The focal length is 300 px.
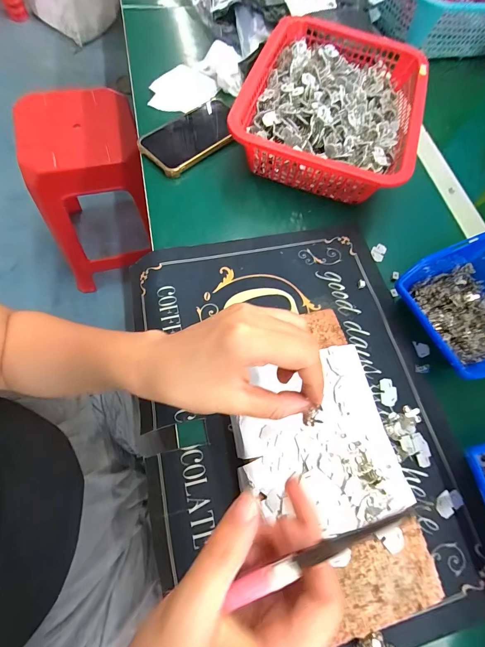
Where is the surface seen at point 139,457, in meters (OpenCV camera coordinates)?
(-0.140, 0.181, 0.409)

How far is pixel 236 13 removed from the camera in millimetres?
466

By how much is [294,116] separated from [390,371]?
1.065 ft

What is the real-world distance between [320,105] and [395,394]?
35.7cm

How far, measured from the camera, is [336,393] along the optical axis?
0.813ft

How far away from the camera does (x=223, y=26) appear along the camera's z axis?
49.0 cm

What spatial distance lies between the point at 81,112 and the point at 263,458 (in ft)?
3.27

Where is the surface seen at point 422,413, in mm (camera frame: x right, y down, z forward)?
(177, 88, 296)

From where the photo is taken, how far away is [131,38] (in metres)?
0.60

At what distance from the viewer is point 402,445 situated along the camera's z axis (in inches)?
11.00

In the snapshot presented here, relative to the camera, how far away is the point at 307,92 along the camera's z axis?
1.262 ft

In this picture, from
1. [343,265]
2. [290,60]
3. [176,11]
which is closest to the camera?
[343,265]

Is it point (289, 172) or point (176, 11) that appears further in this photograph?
point (176, 11)

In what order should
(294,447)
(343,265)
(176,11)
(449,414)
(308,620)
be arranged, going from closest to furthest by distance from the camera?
(308,620)
(294,447)
(449,414)
(343,265)
(176,11)

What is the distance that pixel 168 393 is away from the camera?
18.6 cm

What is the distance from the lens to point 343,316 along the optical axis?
0.33m

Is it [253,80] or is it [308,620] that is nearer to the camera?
[308,620]

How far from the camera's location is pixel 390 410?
0.965 feet

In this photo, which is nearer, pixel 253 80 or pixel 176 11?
pixel 253 80

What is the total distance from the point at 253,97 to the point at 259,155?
8.0 centimetres

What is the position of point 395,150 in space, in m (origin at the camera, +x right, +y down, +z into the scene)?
(0.188, -0.211, 0.369)

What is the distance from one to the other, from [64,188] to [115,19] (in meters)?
1.64

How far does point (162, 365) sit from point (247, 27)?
549 millimetres
